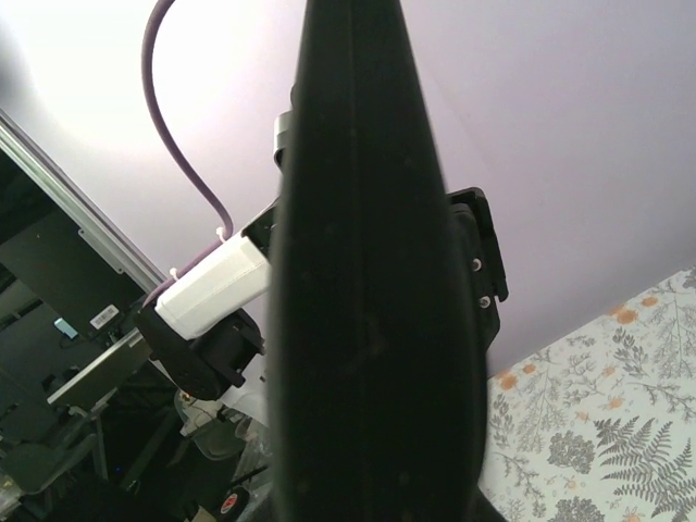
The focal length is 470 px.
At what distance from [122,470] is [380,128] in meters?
3.74

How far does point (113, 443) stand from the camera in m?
3.32

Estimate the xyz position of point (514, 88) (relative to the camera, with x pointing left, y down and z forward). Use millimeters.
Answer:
(-240, -247, 659)

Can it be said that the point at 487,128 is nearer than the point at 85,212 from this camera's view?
Yes

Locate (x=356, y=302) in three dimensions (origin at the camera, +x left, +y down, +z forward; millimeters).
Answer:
(-1, 6, 62)

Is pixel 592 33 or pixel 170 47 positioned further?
pixel 170 47

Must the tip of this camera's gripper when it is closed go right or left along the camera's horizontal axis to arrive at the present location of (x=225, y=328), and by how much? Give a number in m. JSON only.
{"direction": "left", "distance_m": 0.140}

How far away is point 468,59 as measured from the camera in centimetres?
65.2

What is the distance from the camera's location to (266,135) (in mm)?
726

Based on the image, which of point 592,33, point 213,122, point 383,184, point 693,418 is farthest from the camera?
point 213,122

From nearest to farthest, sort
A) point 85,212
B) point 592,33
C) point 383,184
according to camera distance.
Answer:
point 383,184 < point 592,33 < point 85,212

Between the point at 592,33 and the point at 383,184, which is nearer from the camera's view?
the point at 383,184

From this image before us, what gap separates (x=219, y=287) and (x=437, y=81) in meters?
0.45

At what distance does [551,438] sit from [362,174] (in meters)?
0.05

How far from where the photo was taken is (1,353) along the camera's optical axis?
11.143 ft

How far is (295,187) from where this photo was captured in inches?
2.53

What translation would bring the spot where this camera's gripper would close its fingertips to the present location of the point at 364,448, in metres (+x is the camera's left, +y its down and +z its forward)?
(0.004, -0.011, -0.036)

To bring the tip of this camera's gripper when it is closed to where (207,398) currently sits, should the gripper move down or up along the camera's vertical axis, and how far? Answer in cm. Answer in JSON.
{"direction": "down", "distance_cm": 11.5}

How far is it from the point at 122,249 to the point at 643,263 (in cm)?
87.6

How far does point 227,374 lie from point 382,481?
0.47m

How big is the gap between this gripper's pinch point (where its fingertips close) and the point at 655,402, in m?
0.58

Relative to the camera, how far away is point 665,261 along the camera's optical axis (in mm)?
727

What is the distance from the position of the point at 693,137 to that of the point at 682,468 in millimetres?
469

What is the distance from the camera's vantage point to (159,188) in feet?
2.58

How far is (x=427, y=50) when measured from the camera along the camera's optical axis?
653mm

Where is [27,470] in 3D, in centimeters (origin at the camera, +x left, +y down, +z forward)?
(183.0, 119.9, 273.0)

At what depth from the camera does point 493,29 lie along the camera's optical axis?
63.4cm
